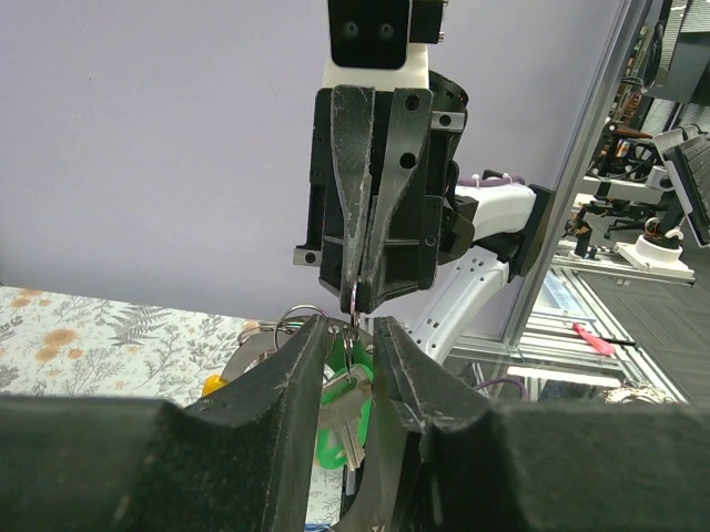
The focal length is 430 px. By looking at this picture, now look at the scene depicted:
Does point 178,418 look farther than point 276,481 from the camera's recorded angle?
No

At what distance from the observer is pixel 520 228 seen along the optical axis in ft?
1.75

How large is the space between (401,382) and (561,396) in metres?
0.76

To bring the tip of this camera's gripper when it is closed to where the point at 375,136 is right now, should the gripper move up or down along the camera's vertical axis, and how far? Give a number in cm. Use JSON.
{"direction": "up", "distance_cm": 8.3}

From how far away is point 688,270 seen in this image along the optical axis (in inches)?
48.10

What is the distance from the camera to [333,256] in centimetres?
21.7

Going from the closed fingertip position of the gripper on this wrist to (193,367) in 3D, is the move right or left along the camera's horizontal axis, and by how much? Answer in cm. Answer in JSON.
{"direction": "left", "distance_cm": 25.4}

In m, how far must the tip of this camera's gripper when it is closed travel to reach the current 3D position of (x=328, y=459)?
0.05

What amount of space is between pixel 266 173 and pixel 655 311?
3061 millimetres

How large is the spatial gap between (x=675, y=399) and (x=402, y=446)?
2.987ft

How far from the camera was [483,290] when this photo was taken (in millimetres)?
531

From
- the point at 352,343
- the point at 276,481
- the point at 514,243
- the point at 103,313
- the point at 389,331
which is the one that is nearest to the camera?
the point at 276,481

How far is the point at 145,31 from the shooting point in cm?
63.5

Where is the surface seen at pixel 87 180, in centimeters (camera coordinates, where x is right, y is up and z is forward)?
(-47.3, 16.1, 74.6)

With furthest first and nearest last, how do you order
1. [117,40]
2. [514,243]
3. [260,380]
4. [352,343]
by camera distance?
[117,40]
[514,243]
[352,343]
[260,380]

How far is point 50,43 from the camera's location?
64.8 cm

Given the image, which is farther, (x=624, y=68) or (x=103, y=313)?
(x=103, y=313)

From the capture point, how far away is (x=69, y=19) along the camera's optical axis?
2.073 feet

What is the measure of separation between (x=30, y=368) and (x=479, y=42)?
811 mm

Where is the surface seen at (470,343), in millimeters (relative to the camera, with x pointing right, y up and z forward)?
(219, -138, 834)

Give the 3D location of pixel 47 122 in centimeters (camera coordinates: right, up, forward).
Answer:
(-51.2, 24.7, 70.3)

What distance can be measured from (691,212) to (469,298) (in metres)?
0.37

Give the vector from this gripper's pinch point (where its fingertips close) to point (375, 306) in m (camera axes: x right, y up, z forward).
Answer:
(0.011, 0.005, 0.017)

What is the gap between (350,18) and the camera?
0.21 metres

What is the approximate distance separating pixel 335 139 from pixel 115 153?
66.7cm

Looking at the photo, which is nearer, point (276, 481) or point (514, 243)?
point (276, 481)

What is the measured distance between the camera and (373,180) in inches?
7.66
